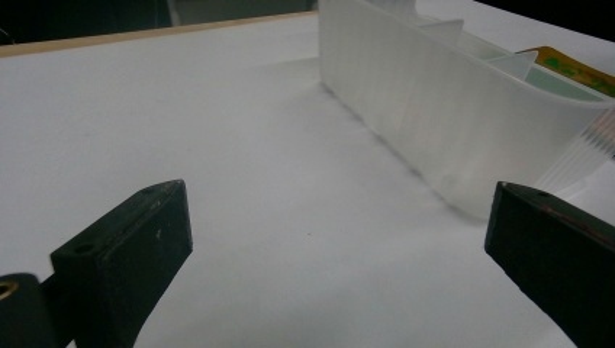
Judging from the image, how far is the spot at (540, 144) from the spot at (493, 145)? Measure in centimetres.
2.1
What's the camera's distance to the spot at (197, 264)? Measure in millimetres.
169
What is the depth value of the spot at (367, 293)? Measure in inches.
6.4
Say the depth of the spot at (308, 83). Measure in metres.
0.322
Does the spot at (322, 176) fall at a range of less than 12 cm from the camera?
Nope.
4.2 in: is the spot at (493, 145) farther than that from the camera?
Yep.
